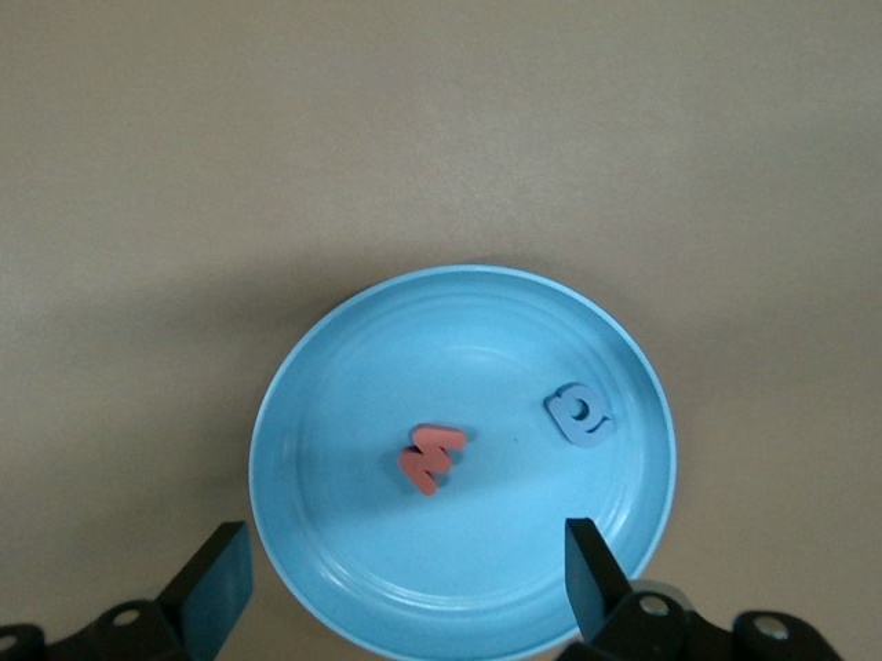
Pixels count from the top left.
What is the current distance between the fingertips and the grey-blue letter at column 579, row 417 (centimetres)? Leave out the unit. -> 12.4
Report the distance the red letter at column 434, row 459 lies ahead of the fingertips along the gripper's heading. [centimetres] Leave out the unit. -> 9.1
